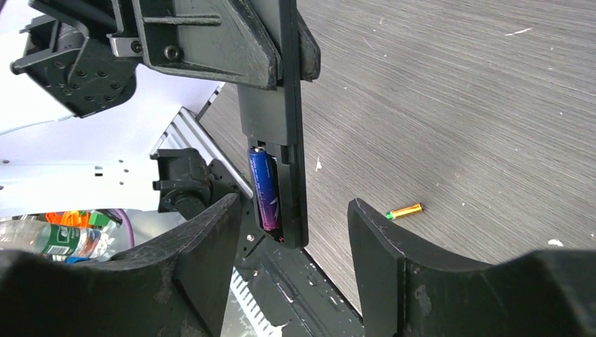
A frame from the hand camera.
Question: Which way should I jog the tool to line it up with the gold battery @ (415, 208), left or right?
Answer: Right, that's it.

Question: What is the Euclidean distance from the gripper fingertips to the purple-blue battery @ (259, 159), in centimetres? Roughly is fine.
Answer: approx 3 centimetres

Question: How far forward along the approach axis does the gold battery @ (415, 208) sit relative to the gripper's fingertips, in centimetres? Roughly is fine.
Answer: 11 centimetres ahead.

